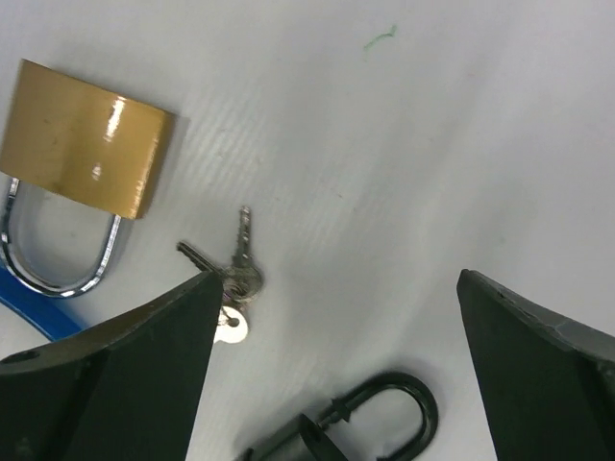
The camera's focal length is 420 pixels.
The range from the camera to the spot at (60, 348) is 9 centimeters.
In camera coordinates, the spot at (455, 156) has a depth of 18 centimeters.
From the spot at (528, 52) to the spot at (105, 155) it is 19 centimeters.
